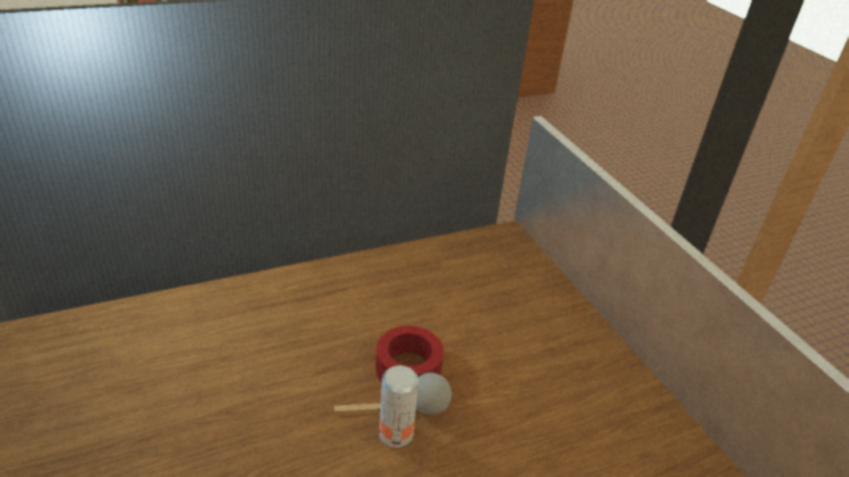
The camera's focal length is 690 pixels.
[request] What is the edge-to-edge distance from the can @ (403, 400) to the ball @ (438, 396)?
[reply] 1.9 cm
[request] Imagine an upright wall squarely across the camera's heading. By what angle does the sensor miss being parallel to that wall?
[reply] 37 degrees
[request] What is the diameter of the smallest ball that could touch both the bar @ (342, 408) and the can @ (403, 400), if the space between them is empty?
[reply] 2.0 cm
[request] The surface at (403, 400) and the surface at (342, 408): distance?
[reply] 15.3 cm
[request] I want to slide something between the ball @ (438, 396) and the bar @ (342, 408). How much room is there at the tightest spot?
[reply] 3.2 cm
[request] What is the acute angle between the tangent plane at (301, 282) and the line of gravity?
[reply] 90 degrees
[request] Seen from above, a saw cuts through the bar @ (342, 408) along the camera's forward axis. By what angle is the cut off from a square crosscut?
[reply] 8 degrees
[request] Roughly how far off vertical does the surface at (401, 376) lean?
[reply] 90 degrees
